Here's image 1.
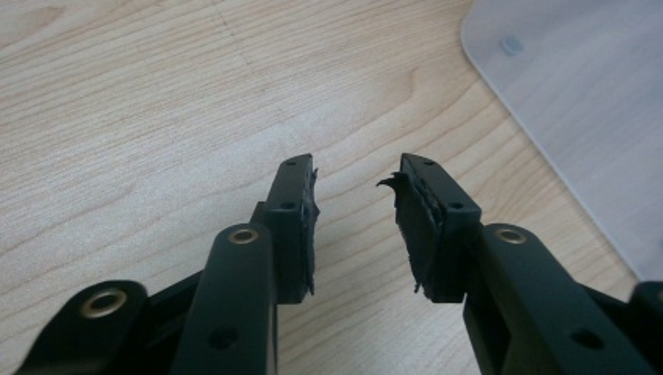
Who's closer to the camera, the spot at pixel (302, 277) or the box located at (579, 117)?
The spot at pixel (302, 277).
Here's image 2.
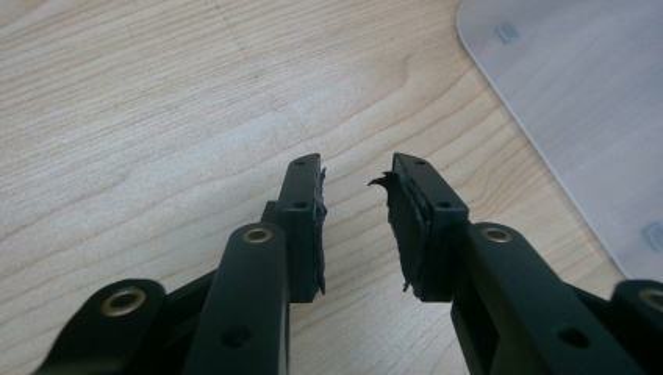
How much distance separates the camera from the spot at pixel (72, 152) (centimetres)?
Roughly 13.1 centimeters.
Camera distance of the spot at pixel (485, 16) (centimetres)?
Roughly 17.5 centimeters.
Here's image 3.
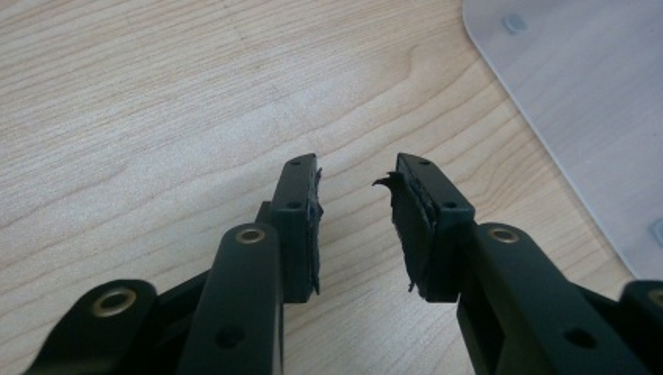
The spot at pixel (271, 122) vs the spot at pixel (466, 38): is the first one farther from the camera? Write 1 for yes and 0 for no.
0
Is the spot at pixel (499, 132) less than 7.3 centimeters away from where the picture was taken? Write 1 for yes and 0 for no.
0
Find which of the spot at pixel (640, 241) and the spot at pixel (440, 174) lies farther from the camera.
The spot at pixel (640, 241).
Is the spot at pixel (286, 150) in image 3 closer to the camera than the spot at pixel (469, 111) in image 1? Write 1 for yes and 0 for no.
1
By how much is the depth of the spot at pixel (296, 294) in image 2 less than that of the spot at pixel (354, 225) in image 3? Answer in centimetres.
5.0 centimeters.
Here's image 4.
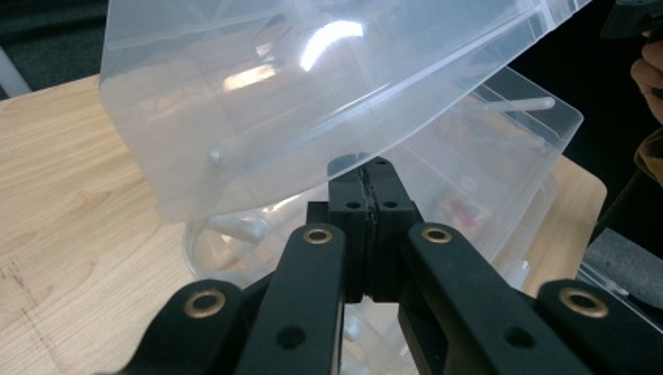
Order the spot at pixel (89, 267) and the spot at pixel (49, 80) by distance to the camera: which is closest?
The spot at pixel (89, 267).
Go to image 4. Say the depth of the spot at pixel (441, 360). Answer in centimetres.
Roughly 6.6 centimeters.
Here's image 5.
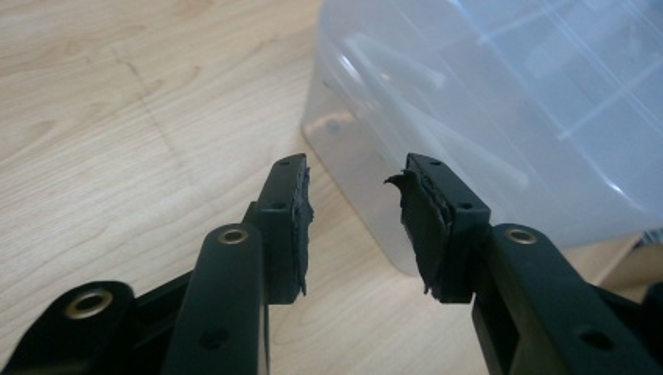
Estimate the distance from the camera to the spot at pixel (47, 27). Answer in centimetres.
Roughly 27.4 centimeters.
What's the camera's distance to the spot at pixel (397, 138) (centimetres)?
Roughly 18.5 centimeters.
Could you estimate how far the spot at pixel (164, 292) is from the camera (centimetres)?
Roughly 6.8 centimeters.
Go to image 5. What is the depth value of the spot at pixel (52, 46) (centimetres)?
Roughly 27.0 centimeters.
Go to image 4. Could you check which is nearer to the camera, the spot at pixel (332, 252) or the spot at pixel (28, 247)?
The spot at pixel (332, 252).
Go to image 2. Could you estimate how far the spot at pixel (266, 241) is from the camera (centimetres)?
Roughly 7.4 centimeters.
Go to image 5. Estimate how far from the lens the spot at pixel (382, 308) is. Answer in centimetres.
Roughly 25.6 centimeters.
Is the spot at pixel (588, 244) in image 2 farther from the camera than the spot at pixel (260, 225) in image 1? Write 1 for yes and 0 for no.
1
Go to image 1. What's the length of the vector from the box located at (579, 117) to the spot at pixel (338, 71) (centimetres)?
Roughly 12.1 centimeters.
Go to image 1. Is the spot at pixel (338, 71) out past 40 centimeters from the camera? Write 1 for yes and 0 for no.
0
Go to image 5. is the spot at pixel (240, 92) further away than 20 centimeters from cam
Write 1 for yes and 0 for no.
1
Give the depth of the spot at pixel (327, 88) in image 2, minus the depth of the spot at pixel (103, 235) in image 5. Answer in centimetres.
-7.9 centimeters.
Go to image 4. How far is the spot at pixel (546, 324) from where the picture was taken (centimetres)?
Roughly 5.6 centimeters.
